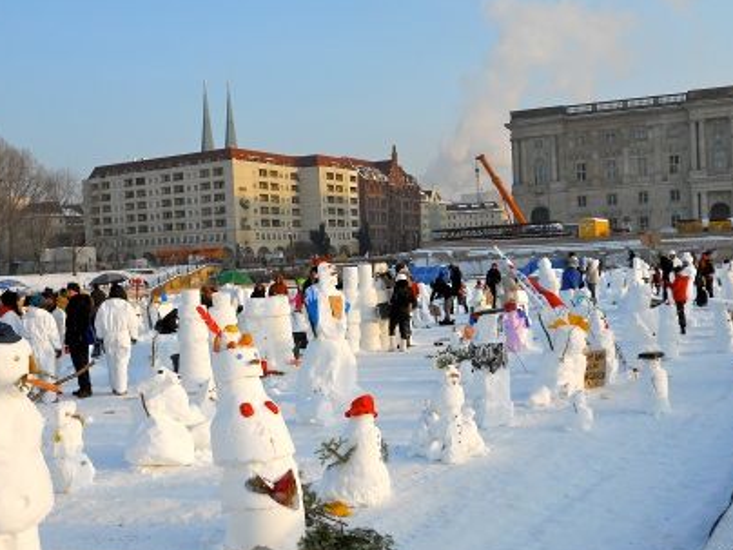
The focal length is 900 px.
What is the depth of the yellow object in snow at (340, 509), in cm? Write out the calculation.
Edge pixels: (324, 506), (353, 512)
Actual span ~ 21.3 cm
Span in the image = sqrt((353 - 324)**2 + (512 - 506)**2) = 30 px
Depth = focal length * actual span / span in the image = 900 * 21.3 / 30 = 639.0 cm
